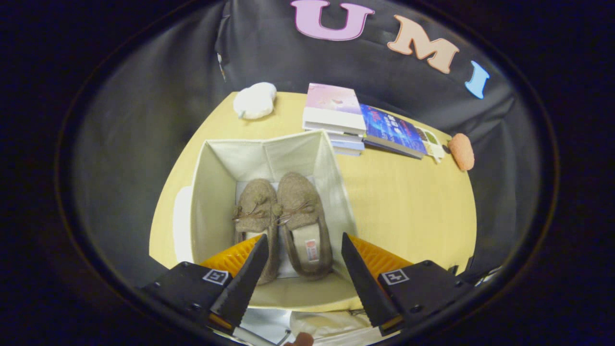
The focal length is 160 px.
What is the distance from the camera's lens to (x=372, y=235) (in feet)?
1.012

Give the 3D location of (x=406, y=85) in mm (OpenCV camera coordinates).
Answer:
(446, -503, 509)

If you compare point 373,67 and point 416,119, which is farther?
point 416,119

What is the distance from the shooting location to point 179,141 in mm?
507

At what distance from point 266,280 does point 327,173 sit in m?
0.237

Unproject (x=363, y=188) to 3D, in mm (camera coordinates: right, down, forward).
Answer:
(129, 27, 375)

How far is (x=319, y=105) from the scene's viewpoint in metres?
0.385

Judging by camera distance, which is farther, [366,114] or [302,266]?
[366,114]

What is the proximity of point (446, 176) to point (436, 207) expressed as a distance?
18.4 centimetres

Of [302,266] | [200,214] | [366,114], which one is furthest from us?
[366,114]

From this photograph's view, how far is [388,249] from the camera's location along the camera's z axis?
290mm

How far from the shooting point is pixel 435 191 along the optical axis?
0.392 meters

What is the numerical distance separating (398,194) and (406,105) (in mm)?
600

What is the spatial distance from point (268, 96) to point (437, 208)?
2.183ft

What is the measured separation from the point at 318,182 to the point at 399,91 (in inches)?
26.96

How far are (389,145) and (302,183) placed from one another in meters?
0.292

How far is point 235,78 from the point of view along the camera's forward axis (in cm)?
55.7

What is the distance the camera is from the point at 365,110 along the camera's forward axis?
44.0 cm

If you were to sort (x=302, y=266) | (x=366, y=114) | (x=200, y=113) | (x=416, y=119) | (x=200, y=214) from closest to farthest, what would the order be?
(x=200, y=214) → (x=302, y=266) → (x=366, y=114) → (x=200, y=113) → (x=416, y=119)

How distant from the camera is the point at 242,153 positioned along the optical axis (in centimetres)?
23.1

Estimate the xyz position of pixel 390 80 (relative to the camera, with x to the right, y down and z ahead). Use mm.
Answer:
(361, -516, 508)

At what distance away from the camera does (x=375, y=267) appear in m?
0.081
